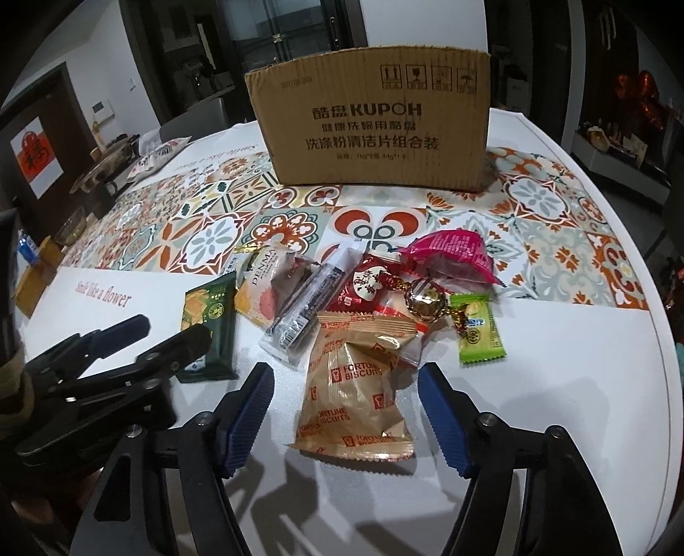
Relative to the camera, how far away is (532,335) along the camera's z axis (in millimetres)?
145

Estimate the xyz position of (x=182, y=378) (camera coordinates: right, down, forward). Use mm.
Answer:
(-124, 63, 165)

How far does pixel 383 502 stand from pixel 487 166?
363mm

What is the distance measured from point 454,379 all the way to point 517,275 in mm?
102

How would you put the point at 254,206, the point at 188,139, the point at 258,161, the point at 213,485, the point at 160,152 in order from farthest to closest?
1. the point at 188,139
2. the point at 160,152
3. the point at 258,161
4. the point at 254,206
5. the point at 213,485

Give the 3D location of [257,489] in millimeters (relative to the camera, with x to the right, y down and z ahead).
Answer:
(-53, 116, 119)

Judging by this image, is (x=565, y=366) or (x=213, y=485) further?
(x=565, y=366)

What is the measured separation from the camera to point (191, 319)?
0.18m

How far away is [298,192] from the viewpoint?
29.1 cm

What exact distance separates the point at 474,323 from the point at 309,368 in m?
0.10

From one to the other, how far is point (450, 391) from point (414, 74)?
0.23 metres

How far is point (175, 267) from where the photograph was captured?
0.835 feet

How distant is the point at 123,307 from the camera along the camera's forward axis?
0.23 meters

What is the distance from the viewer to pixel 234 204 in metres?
0.31

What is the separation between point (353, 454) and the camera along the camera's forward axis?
107 millimetres

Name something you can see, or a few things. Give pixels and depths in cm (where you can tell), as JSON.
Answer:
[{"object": "pink packet", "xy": [453, 257], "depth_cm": 15.5}, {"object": "light green candy", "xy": [479, 329], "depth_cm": 14.4}, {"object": "brown cardboard box", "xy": [376, 128], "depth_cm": 21.2}, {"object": "wooden holder", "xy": [39, 274]}, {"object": "dark green cracker packet", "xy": [214, 327]}, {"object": "Denma packet", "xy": [267, 291], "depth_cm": 17.8}]

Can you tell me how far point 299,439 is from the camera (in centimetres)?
12.1

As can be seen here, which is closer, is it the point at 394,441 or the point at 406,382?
the point at 394,441
